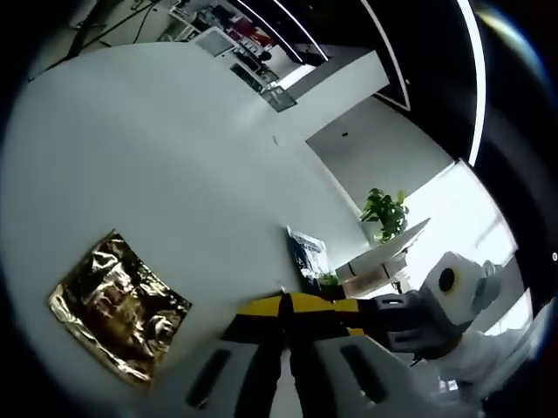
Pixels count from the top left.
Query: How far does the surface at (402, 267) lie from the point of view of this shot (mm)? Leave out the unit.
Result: 228
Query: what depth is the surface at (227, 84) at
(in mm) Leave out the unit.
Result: 458
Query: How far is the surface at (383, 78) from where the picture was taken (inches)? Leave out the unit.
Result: 88.2
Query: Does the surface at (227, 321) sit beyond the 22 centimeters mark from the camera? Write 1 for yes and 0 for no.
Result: 0
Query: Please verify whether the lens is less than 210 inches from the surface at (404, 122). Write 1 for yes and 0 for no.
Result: 1
